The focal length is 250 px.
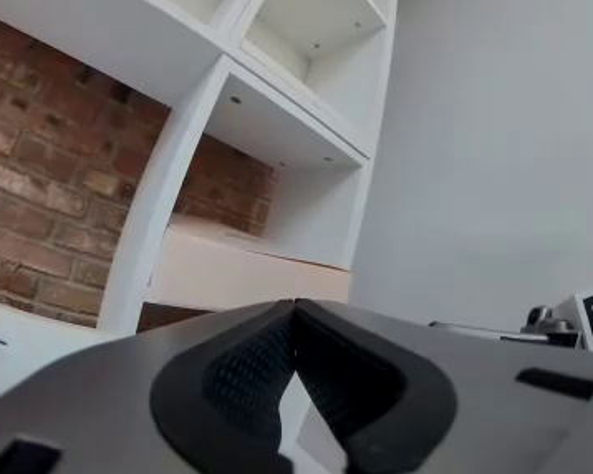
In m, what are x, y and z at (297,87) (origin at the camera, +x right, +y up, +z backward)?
(0.001, 0.176, -0.261)

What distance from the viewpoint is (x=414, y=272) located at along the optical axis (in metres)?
0.633

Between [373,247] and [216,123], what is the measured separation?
553 millimetres

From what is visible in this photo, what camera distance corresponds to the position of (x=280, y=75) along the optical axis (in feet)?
0.798

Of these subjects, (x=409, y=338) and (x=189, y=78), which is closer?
(x=409, y=338)

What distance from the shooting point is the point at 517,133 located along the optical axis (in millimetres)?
502

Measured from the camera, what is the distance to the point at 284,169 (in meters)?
0.498

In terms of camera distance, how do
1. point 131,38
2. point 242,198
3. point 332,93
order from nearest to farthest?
point 131,38
point 332,93
point 242,198

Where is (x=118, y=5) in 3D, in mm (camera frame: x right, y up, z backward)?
(-175, 211, -144)

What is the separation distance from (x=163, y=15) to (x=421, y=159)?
0.722 metres

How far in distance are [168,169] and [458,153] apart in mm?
719

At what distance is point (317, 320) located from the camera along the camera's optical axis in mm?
96

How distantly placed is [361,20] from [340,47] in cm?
8.9

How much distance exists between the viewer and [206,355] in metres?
0.070

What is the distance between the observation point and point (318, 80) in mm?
494

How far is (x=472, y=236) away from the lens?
0.555 metres

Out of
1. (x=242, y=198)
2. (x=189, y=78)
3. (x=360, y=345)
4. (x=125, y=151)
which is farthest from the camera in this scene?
(x=242, y=198)

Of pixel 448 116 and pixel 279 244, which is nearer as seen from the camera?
pixel 279 244

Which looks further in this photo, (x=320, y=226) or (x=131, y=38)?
(x=320, y=226)

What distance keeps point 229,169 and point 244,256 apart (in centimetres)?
34.1

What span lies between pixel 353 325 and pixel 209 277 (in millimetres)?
170

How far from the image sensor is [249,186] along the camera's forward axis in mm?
567

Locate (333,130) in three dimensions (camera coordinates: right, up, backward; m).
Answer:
(0.051, 0.141, -0.312)
